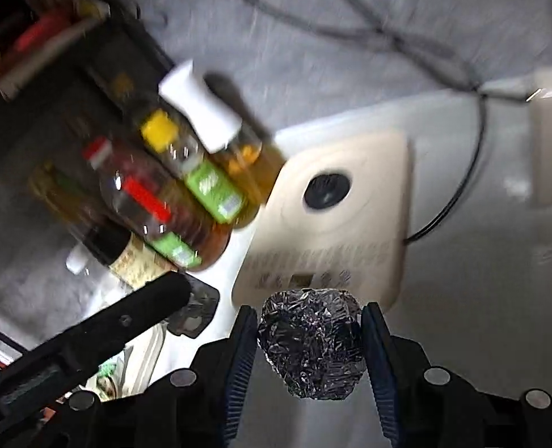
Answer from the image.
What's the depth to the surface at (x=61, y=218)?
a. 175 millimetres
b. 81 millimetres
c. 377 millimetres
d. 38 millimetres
c
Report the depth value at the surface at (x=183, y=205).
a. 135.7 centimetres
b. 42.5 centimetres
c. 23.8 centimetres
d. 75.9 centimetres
b
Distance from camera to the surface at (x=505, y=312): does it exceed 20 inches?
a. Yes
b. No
b
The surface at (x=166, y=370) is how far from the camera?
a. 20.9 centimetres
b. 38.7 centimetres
b
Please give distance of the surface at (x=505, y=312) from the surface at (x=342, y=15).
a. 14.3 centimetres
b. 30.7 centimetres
b
